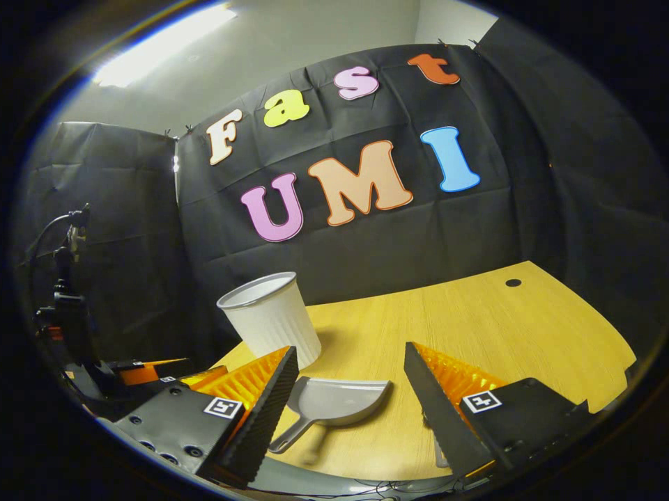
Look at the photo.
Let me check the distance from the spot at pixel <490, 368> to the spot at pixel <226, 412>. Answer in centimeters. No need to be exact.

35 centimeters.

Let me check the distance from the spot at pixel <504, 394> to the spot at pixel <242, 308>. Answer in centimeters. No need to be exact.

36 centimeters.

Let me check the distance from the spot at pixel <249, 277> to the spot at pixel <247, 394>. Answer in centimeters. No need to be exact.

84 centimeters.

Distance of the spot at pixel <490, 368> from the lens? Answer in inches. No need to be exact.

9 inches.

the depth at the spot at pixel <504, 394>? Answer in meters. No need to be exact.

0.05 meters.

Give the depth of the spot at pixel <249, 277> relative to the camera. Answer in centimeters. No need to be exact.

86 centimeters.

